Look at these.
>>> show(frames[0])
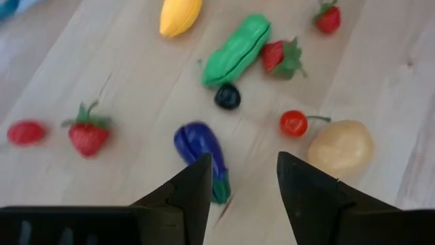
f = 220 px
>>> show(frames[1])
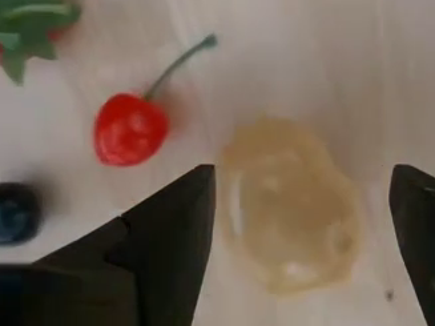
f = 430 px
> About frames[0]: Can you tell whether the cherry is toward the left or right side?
Right.
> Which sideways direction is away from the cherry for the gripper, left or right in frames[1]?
Right.
